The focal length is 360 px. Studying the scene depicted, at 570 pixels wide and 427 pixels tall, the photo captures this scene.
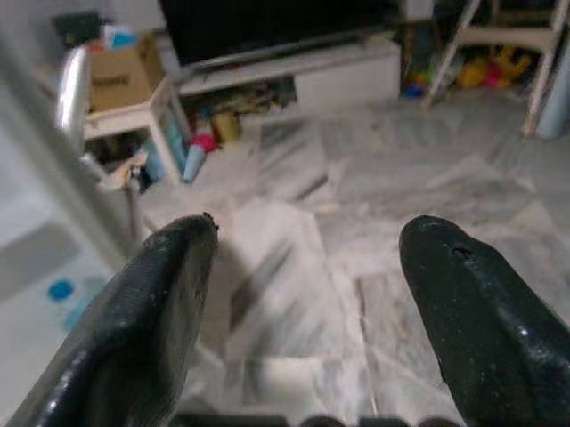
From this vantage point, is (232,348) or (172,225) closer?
(172,225)

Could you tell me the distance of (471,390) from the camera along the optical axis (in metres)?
0.067

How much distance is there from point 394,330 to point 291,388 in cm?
30.5

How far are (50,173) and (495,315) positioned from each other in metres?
0.468

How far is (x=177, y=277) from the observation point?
0.222 feet

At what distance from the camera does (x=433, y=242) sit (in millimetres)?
84

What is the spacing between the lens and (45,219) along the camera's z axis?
434 millimetres

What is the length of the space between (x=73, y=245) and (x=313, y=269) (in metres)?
0.782

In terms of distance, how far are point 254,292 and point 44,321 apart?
0.652 meters

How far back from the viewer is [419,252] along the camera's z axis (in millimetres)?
91

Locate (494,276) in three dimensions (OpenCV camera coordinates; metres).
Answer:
(0.038, 0.011, 0.065)

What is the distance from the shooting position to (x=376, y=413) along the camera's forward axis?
31.72 inches

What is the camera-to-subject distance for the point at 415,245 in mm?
93

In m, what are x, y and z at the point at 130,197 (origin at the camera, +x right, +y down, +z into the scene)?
(-0.396, -0.041, 0.924)

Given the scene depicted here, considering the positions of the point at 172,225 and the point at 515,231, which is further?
the point at 515,231

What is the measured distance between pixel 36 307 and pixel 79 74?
0.471m

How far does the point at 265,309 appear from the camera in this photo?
106.4cm

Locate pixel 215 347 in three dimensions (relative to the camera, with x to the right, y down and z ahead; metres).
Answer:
(-0.192, 0.368, 0.989)

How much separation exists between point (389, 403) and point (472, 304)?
88.1 cm

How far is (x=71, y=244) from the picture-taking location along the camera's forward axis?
18.83 inches

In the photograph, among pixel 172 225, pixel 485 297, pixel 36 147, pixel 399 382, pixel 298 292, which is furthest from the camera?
pixel 298 292

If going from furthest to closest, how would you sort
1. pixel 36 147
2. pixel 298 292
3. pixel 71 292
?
pixel 298 292 > pixel 71 292 > pixel 36 147

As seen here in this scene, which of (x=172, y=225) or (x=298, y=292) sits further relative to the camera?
(x=298, y=292)
